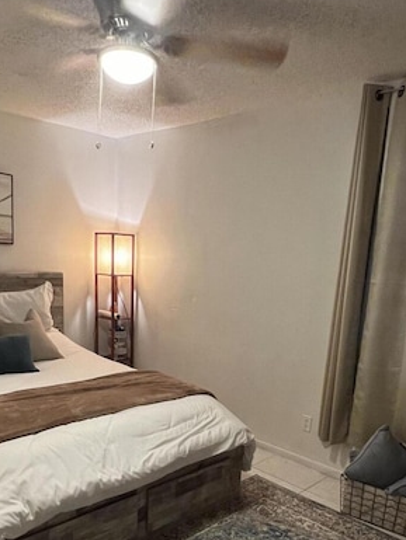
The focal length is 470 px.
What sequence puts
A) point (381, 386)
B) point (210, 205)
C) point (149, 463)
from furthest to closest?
point (210, 205) → point (381, 386) → point (149, 463)

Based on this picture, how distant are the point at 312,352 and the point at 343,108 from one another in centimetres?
150

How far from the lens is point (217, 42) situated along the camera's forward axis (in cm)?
251

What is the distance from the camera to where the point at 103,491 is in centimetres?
183

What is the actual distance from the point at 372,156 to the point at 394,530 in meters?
2.09

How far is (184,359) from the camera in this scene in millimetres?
4013

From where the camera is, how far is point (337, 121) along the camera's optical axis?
3.15 metres

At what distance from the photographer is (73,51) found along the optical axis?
2701mm

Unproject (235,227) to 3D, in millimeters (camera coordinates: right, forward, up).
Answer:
(239, 3658, 254)

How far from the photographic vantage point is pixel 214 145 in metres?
3.82

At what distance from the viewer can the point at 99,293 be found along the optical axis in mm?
4435

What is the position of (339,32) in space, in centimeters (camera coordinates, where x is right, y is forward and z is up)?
(59, 233, 96)

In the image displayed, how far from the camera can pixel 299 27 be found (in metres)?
2.31

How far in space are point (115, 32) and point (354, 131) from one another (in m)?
1.50

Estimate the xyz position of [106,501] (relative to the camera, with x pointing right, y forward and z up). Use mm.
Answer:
(-436, 1906, -1042)

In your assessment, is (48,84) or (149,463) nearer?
(149,463)

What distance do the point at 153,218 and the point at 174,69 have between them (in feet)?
5.25

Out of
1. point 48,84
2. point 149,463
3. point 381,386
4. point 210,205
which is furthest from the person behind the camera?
point 210,205

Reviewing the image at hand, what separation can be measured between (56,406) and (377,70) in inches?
93.6

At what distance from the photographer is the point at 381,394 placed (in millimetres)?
2705

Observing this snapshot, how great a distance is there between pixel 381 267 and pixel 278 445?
1485 mm

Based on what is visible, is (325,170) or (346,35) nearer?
(346,35)
